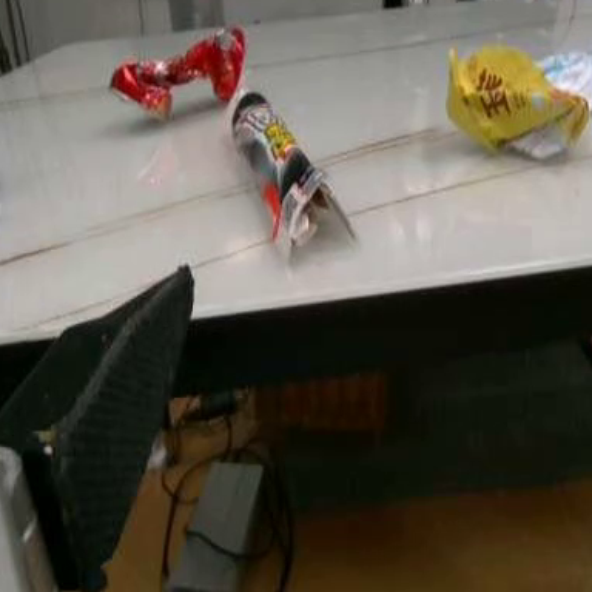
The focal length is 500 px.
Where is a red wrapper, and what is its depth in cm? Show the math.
Pixel: (145, 82)
Endpoints: (128, 99), (244, 58)
Size in pixels = sqrt((244 - 128)^2 + (99 - 58)^2) = 123 px
Actual size ≈ 10.9 cm
Depth = focal length * actual size / size in pixels = 500 * 10.9 / 123 = 44.3 cm
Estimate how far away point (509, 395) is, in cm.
118.7
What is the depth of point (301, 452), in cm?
109.7
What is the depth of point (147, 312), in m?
0.096
